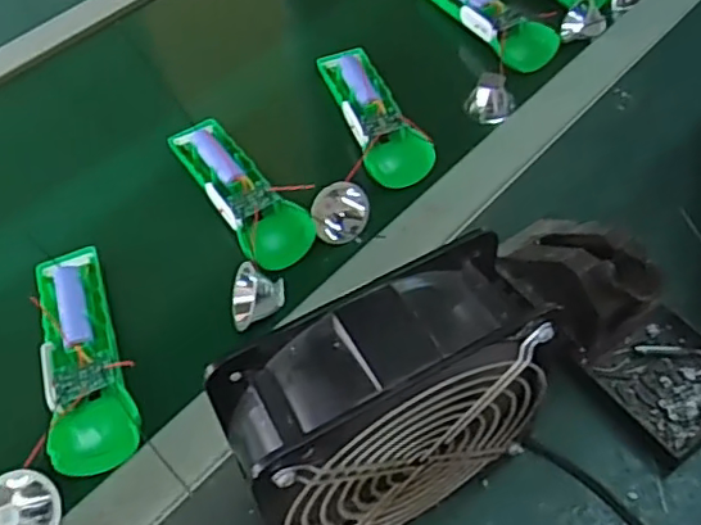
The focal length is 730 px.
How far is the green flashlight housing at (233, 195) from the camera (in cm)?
54.6
